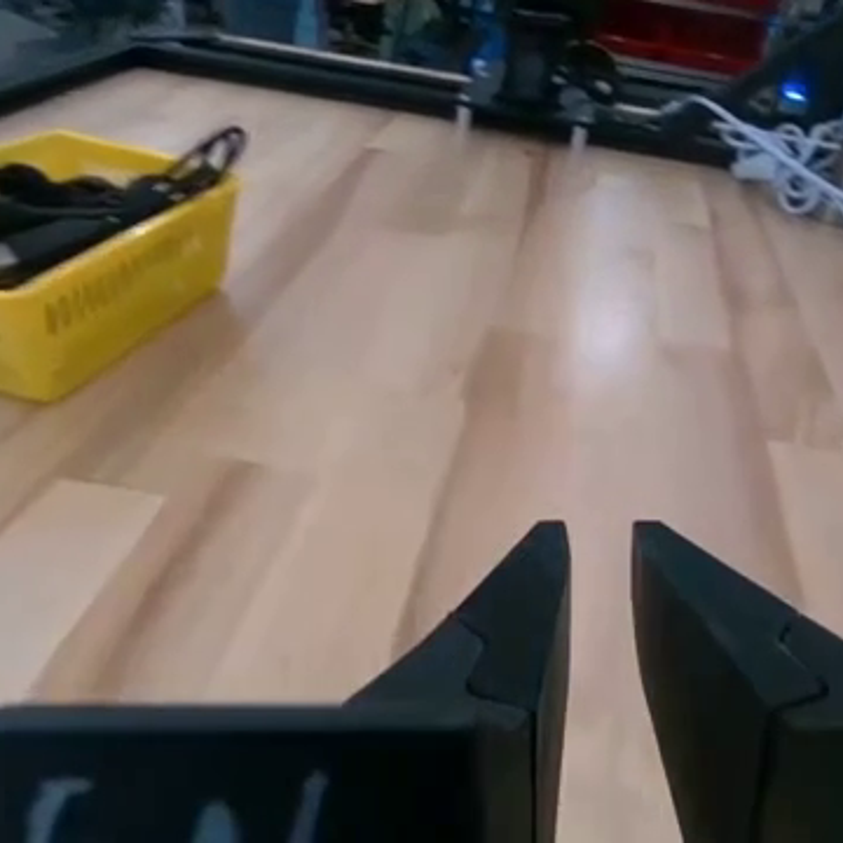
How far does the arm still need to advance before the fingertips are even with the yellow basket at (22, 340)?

0.168 m

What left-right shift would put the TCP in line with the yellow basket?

0.196 m to the left

